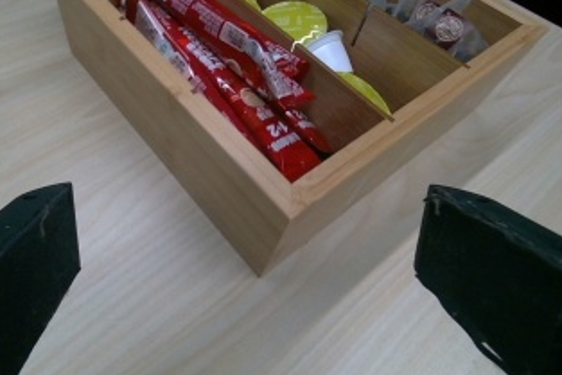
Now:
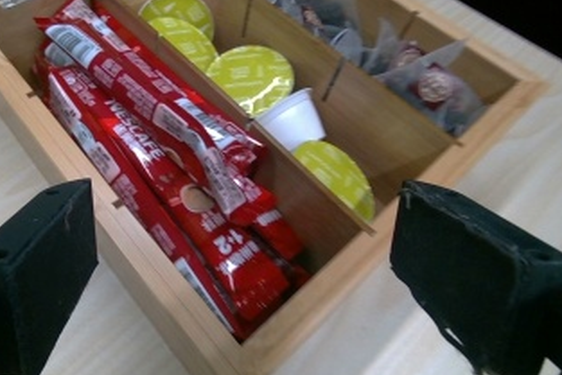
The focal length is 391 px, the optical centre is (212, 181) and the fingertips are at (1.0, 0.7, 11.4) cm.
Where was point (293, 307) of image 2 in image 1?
[331, 162]
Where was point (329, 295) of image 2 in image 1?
[359, 157]
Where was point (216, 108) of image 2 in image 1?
[266, 36]
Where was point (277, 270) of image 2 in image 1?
[313, 155]
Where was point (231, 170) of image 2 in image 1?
[281, 73]
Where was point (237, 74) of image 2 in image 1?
[280, 22]
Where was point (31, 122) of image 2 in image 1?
[124, 37]
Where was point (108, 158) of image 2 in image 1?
[184, 64]
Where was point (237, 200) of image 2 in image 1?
[287, 90]
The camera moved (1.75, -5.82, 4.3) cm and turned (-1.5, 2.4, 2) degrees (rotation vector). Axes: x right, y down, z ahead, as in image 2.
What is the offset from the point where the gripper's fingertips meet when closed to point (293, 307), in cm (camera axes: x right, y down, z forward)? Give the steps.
In image 1: (331, 162)
Lens distortion: small
Without the rotation = (331, 162) rotated by (1.5, -2.4, -2) degrees = (313, 148)
Disparity in y = 148 - 307 = -159 px
Pixels from centre = 148 - 181 = -33 px
Depth = (focal length · move down - pixels from centre · move ahead) / disparity = (391 · (-5.82) - (-33) · 4.3) / (-159) = (-2275.62 - (-141.9)) / (-159) = -2133.72 / (-159) = 13.4 cm
Right of the camera = (x - centre x) · depth / focal length = (293 - 212) · 13.4 / 391 = 2.8 cm
Down from the camera = (y - centre y) · depth / focal length = (307 - 181) · 13.4 / 391 = 4.3 cm
Offset = (right, down, depth) - fingertips = (2.8, 4.3, 13.4) - (1.0, 0.7, 11.4) = (1.8, 3.6, 2.0) cm
Between the fingers? no
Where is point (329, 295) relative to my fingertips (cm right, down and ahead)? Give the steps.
In image 1: (359, 157)
Lens distortion: small
Without the rotation = (359, 157) rotated by (1.5, -2.4, -2) degrees = (340, 142)
Disparity in y = 142 - 295 = -153 px
Pixels from centre = 142 - 181 = -39 px
Depth = (focal length · move down - pixels from centre · move ahead) / disparity = (391 · (-5.82) - (-39) · 4.3) / (-153) = (-2275.62 - (-167.7)) / (-153) = -2107.92 / (-153) = 13.8 cm
Right of the camera = (x - centre x) · depth / focal length = (329 - 212) · 13.8 / 391 = 4.1 cm
Down from the camera = (y - centre y) · depth / focal length = (295 - 181) · 13.8 / 391 = 4.0 cm
Offset = (right, down, depth) - fingertips = (4.1, 4.0, 13.8) - (1.0, 0.7, 11.4) = (3.1, 3.3, 2.4) cm
Between the fingers? no
